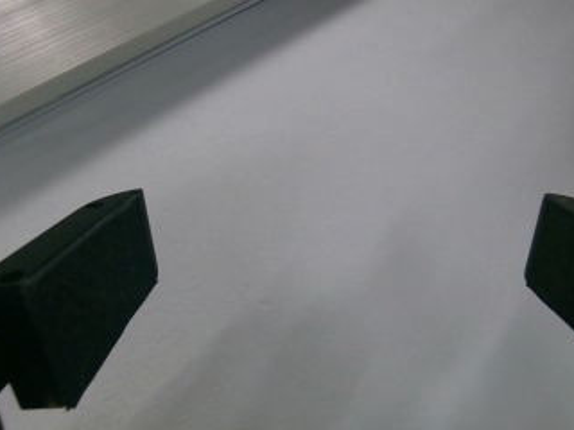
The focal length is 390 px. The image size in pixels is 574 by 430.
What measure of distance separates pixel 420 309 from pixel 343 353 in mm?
32

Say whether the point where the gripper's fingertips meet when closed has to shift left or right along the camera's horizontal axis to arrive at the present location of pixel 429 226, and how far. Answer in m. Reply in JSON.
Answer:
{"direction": "right", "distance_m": 0.040}

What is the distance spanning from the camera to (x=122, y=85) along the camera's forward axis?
0.20 metres

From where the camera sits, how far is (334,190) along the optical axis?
0.17 meters

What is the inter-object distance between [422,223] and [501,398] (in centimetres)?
6.8

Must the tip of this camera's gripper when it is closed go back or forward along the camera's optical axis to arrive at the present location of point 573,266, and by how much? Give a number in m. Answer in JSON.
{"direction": "back", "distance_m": 0.037}

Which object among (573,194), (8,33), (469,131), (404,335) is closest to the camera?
(404,335)

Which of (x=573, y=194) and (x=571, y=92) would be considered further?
(x=571, y=92)

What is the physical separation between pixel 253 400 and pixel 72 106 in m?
0.16

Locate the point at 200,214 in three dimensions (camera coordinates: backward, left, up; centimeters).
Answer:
(-15.9, 3.5, 0.0)

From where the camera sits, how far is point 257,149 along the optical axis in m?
0.18

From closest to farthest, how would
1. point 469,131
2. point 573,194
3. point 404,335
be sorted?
point 404,335 < point 573,194 < point 469,131

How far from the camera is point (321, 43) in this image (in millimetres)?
220

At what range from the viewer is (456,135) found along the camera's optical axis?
18.1 centimetres

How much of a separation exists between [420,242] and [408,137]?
0.188 ft

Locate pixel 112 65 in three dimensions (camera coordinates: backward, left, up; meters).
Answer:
(-0.200, 0.088, 0.076)

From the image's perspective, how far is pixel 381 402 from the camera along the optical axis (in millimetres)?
119

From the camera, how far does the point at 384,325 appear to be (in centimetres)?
13.3

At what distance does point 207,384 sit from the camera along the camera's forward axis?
0.405ft

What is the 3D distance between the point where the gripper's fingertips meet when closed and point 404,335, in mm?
45

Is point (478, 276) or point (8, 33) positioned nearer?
point (478, 276)

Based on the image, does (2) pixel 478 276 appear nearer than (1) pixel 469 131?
Yes

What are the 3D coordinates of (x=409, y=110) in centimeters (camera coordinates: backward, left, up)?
(-19.1, -6.2, 5.3)

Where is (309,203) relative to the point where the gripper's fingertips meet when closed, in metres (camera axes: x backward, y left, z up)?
(-0.050, 0.008, 0.011)

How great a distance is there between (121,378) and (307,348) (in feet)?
0.20

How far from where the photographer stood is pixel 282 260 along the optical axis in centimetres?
14.7

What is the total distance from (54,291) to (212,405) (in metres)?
0.07
